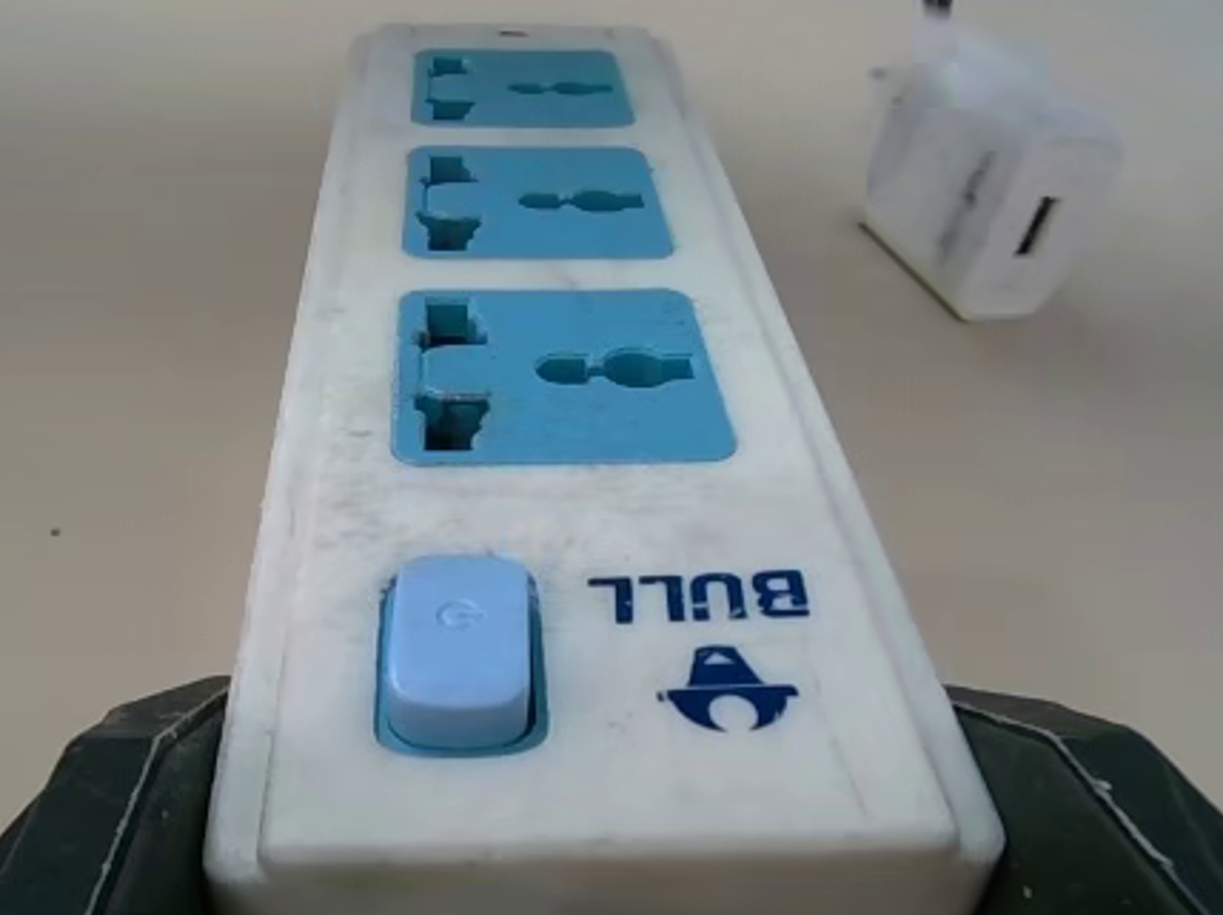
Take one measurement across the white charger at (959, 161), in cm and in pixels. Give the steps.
True size: about 4.6 cm
Edge pixels: (888, 109), (1080, 252)
Apparent size = sqrt((1080 - 888)^2 + (252 - 109)^2) = 239 px
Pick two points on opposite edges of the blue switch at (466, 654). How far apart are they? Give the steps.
True size: about 1.0 cm
Edge pixels: (380, 654), (531, 654)
Apparent size = 531 - 380 = 151 px
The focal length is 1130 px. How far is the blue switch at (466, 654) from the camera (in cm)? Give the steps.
Depth = focal length * true size / apparent size = 1130 * 1.0 / 151 = 7.5 cm
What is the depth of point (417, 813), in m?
0.07
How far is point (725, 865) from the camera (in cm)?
7.4
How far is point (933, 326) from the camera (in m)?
0.21
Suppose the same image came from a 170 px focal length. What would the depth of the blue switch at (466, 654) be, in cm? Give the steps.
Depth = focal length * true size / apparent size = 170 * 1.0 / 151 = 1.1 cm
